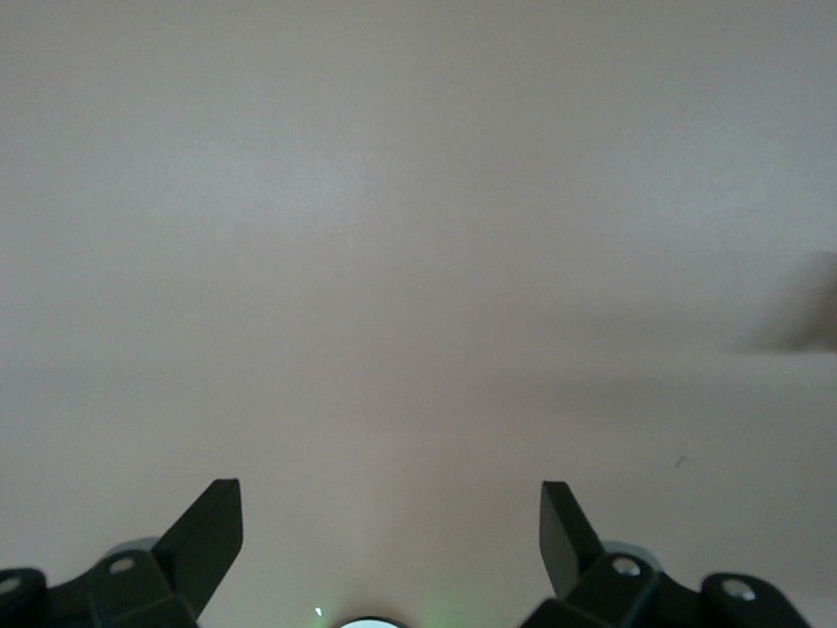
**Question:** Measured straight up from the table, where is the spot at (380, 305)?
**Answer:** It's 0.0 centimeters up.

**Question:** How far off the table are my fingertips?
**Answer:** I'd estimate 46.0 centimeters.

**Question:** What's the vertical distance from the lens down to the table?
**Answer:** The camera is at 61.2 centimeters.

